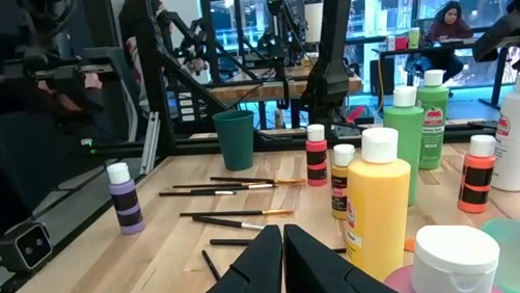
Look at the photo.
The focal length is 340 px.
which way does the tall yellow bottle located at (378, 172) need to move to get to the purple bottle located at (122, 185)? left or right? left
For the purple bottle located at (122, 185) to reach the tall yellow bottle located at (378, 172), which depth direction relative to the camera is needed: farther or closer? closer
